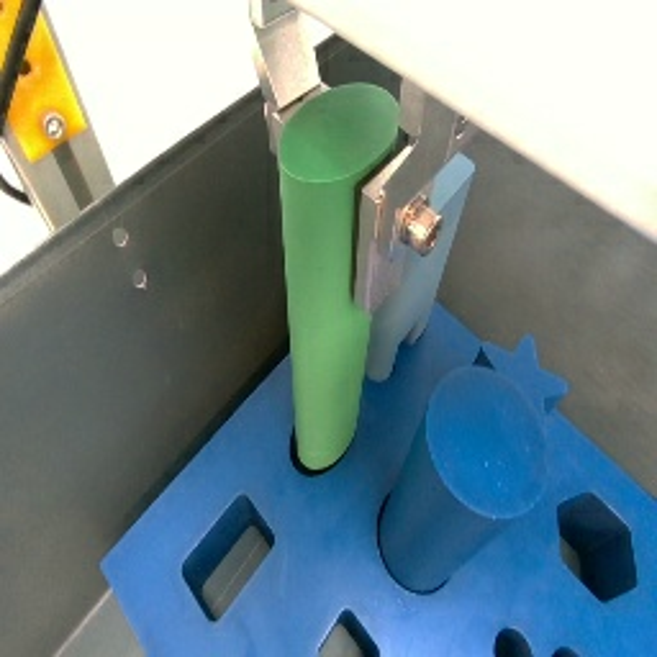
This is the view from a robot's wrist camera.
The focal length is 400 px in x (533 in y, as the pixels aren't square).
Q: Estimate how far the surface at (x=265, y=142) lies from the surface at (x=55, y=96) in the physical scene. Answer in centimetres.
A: 10.5 cm
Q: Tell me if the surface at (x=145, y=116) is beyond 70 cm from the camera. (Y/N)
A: N
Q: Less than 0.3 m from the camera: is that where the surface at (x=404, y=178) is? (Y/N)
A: Y
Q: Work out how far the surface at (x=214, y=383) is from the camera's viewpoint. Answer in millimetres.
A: 263 mm
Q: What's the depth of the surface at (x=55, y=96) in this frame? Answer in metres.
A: 0.190 m
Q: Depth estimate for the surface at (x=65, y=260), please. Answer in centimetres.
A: 17.7 cm
